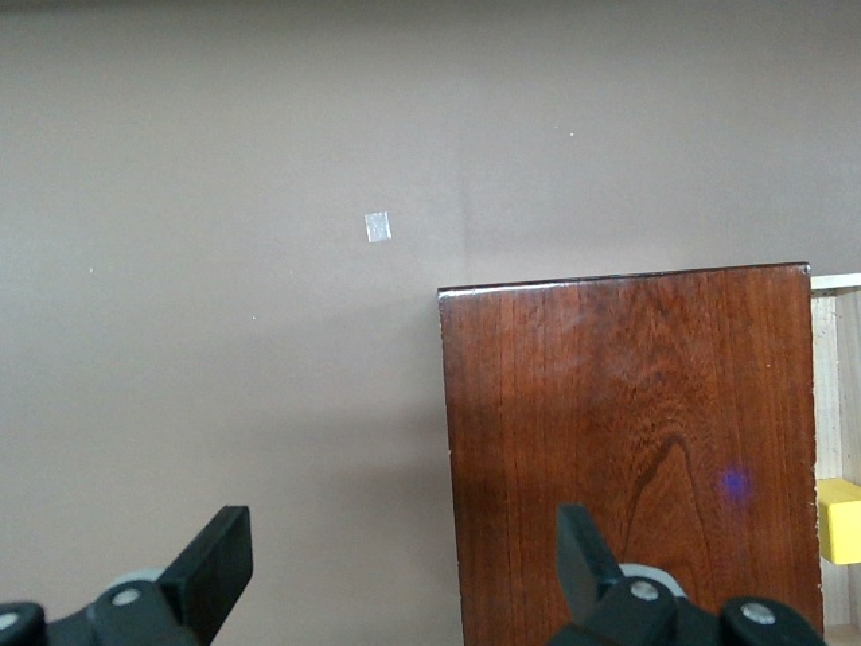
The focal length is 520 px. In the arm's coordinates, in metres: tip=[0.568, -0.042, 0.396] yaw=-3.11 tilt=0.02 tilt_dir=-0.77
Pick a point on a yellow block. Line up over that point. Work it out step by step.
Yellow block: at (838, 497)
Going straight down, the gripper lands at: (430, 357)
Error right in the image ≈ 0.330 m
Error up in the image ≈ -0.099 m
Image right, in the arm's axes = (cos(yaw), sin(yaw)) = (cos(-3.11), sin(-3.11)) = (-1.000, -0.032)
Image up, in the arm's axes = (-sin(yaw), cos(yaw)) = (0.032, -1.000)
Move = error right · image right + error up · image up = 0.330 · (-1.000, -0.032) + (-0.099) · (0.032, -1.000) = (-0.333, 0.088) m
Goal = tip + move = (0.568, -0.042) + (-0.333, 0.088) = (0.235, 0.046) m
Length of the move = √((-0.333)² + 0.088²) = 0.344 m
Lined up before moving (within 0.02 m)? 0.344 ≥ 0.02, so no
